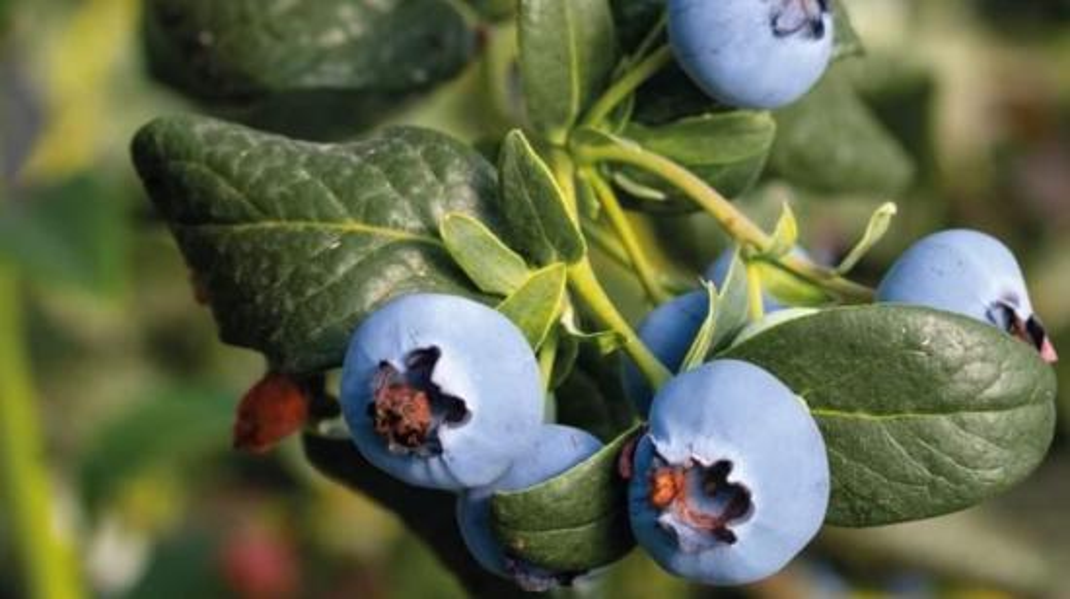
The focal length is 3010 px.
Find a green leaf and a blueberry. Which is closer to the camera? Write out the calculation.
Green leaf: at (308, 226), depth ~ 23.8 cm
Blueberry: at (728, 475), depth ~ 21.0 cm
Compare the depths: 21.0 < 23.8
Closer: blueberry
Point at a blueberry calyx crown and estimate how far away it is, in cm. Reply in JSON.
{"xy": [699, 498], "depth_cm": 21.3}
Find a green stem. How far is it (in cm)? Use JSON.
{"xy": [726, 214], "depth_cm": 24.0}
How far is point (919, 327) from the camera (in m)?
0.222
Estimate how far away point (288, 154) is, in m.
0.242
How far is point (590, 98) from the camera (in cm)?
25.5
